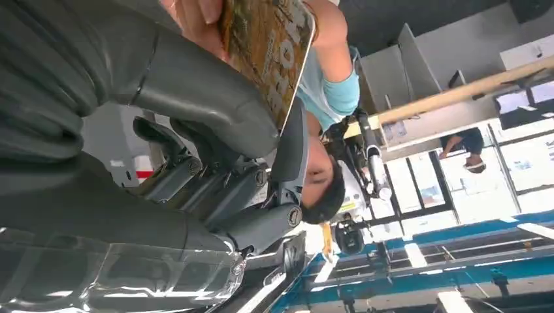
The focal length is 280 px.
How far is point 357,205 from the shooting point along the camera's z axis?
6.335 ft

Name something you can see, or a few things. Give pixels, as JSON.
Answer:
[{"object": "card", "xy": [264, 49]}]

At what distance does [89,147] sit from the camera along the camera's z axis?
126.4 centimetres

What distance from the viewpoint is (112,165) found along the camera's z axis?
1.34 metres
